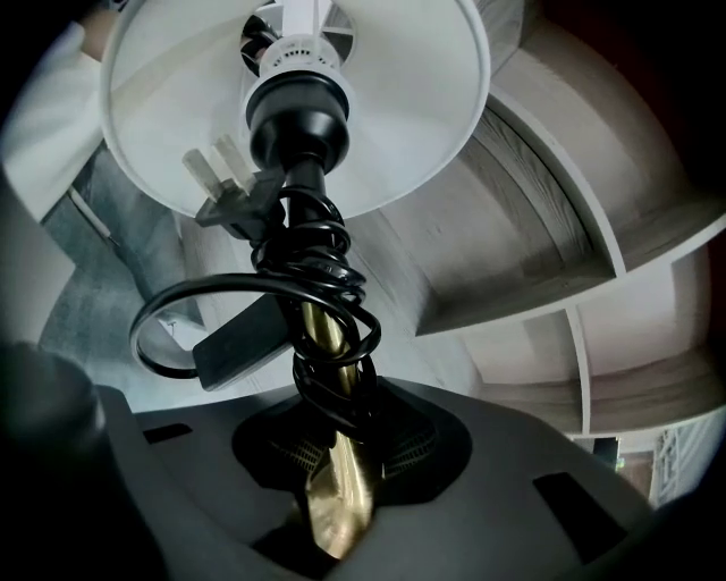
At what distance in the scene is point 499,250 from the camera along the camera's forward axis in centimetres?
26.1

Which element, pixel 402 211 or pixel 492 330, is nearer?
pixel 492 330

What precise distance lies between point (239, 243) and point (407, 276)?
369 millimetres

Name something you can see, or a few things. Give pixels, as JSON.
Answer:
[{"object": "brass stem", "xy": [331, 499]}]

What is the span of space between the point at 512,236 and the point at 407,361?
0.996ft

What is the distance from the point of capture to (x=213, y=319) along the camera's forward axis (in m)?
0.224

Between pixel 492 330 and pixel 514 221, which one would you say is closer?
pixel 514 221

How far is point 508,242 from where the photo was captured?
24.2cm

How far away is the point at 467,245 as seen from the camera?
0.307m

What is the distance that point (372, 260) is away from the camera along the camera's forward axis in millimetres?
382

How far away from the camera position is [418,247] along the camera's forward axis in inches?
16.09

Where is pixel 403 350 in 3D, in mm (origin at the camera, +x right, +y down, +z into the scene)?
(81, 123, 331)

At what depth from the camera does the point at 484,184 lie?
0.757ft

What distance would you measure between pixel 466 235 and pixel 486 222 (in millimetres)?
46

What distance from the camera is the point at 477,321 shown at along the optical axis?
9.13 inches

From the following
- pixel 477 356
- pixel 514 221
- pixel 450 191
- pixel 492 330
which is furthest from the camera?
pixel 477 356

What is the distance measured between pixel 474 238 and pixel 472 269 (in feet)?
0.211

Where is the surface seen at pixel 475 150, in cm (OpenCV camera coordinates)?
(19.0, -23.5, 21.1)
